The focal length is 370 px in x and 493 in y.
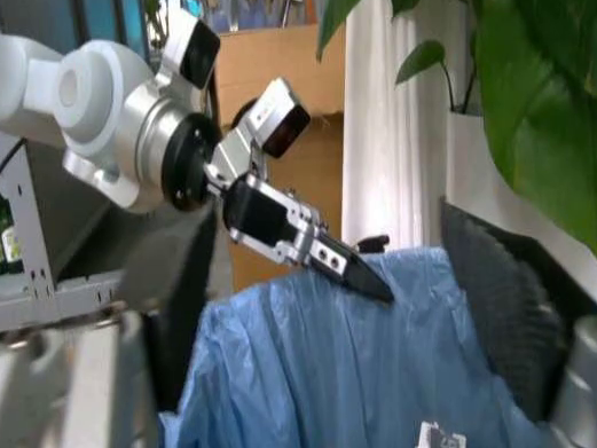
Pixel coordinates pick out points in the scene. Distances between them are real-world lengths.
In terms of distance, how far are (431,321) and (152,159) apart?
10.25 inches

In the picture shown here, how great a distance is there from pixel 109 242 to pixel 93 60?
1.096 metres

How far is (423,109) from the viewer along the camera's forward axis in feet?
2.350

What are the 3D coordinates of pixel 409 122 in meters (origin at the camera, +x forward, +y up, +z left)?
(0.731, 0.151, -0.219)

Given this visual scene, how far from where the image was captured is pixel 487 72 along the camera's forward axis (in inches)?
13.06

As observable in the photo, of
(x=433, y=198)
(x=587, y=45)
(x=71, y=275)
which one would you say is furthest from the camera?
(x=71, y=275)

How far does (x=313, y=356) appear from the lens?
0.910 ft

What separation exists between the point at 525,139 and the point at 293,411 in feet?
0.816

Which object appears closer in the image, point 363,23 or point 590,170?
point 590,170

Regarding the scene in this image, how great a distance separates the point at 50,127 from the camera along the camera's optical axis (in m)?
0.382

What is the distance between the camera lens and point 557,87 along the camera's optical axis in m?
0.291

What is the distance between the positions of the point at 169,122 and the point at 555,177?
323mm

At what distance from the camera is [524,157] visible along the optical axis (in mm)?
308

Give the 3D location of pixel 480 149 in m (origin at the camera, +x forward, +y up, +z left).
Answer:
(0.439, 0.066, -0.215)

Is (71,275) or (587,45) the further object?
(71,275)

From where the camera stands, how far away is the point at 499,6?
318 mm

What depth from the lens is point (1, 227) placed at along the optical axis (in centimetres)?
106.3

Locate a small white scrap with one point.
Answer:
(439, 447)
